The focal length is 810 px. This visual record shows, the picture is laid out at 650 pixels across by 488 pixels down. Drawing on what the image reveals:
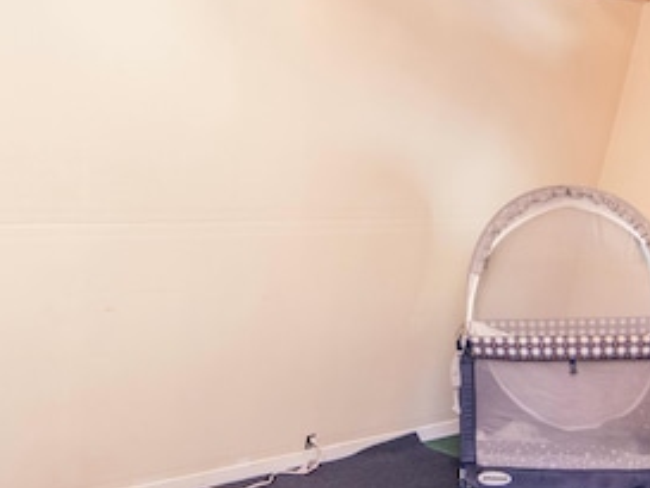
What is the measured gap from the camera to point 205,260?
159 inches

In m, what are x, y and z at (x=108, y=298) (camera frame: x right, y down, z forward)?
(-0.99, 0.26, 3.85)

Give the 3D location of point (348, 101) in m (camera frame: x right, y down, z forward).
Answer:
(0.13, -0.72, 4.19)

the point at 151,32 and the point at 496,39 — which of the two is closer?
the point at 151,32

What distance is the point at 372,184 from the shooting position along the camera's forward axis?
4.43m

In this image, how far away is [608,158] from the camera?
536cm

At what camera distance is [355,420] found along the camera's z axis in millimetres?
4783

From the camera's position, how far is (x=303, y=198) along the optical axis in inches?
167

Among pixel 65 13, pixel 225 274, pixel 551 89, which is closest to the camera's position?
pixel 65 13

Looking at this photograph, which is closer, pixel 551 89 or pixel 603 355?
pixel 603 355

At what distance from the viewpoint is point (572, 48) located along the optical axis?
15.9 ft

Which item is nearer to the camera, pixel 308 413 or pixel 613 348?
pixel 613 348

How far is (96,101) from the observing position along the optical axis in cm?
360

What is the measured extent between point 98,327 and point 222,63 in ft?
4.40

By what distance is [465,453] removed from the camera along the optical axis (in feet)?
13.0

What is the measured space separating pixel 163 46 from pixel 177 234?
0.86 m

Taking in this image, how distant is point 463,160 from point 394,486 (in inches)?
74.4

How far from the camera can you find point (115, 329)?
3.90 meters

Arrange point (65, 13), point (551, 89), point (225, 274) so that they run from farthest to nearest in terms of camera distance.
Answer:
1. point (551, 89)
2. point (225, 274)
3. point (65, 13)

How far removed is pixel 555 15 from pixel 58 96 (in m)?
2.80

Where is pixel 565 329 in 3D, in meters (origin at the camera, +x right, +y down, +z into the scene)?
(1.32, 0.47, 4.35)

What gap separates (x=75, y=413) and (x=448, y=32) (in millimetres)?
2678

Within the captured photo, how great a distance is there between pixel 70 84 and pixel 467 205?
2.37m
